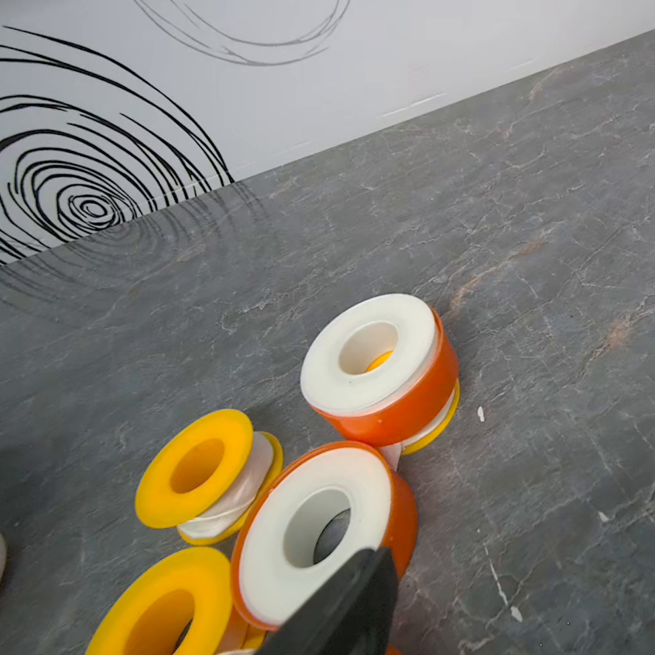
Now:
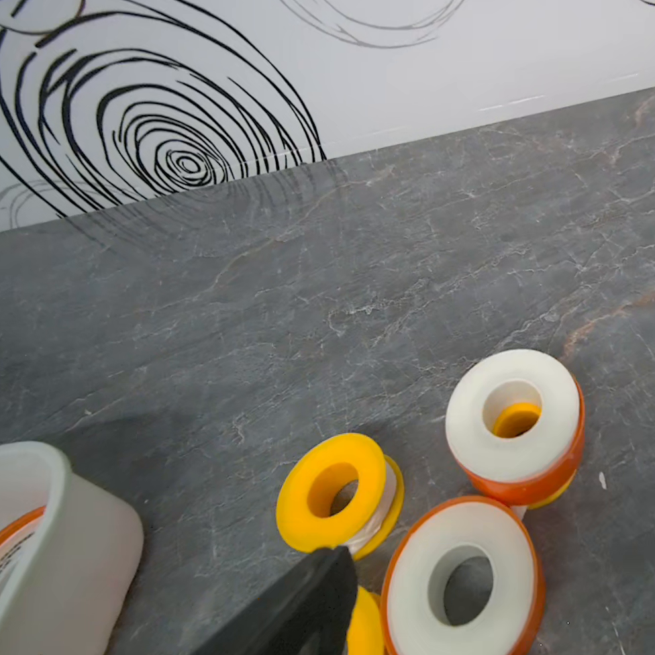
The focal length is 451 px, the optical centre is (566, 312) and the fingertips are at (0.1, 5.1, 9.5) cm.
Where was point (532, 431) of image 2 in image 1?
[387, 362]
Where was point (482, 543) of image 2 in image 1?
[342, 484]
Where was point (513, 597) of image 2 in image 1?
[369, 527]
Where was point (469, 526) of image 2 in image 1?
[329, 471]
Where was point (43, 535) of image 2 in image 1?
out of view
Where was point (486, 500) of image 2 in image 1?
[349, 444]
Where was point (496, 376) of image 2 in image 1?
[355, 323]
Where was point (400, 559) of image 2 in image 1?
[257, 516]
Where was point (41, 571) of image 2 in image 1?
out of view
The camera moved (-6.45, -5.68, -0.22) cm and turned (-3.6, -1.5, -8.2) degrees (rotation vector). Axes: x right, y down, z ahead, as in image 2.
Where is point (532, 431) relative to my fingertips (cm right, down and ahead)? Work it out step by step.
In image 1: (387, 362)
Lens distortion: small
With the camera's turn undone = (387, 362) rotated by (3.6, 1.5, 8.2) degrees = (398, 308)
Disparity in x = 398 − 532 = -134 px
Pixels from centre = 398 − 566 = -168 px
Depth = (focal length × move right − pixels from centre × move ahead) ÷ disparity = (451 × (-6.45) − (-168) × (-0.22)) ÷ (-134) = (-2908.95 − 36.96) ÷ (-134) = -2945.91 ÷ (-134) = 22.0 cm
Right of the camera ≈ -1.7 cm
Down from the camera ≈ 5.4 cm
From the fingertips = (right, down, depth) − fingertips = (-1.7, 5.4, 22.0) − (0.1, 5.1, 9.5) = (-1.8, 0.3, 12.5) cm
Between the fingers? no
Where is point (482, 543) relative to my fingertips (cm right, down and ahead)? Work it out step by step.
In image 1: (342, 484)
Lens distortion: small
With the camera's turn undone = (342, 484) rotated by (3.6, 1.5, 8.2) degrees = (341, 419)
Disparity in x = 341 − 482 = -141 px
Pixels from centre = 341 − 566 = -225 px
Depth = (focal length × move right − pixels from centre × move ahead) ÷ disparity = (451 × (-6.45) − (-225) × (-0.22)) ÷ (-141) = (-2908.95 − 49.5) ÷ (-141) = -2958.45 ÷ (-141) = 21.0 cm
Right of the camera ≈ -3.9 cm
Down from the camera ≈ 10.0 cm
From the fingertips = (right, down, depth) − fingertips = (-3.9, 10.0, 21.0) − (0.1, 5.1, 9.5) = (-4.0, 4.9, 11.5) cm
Between the fingers? no
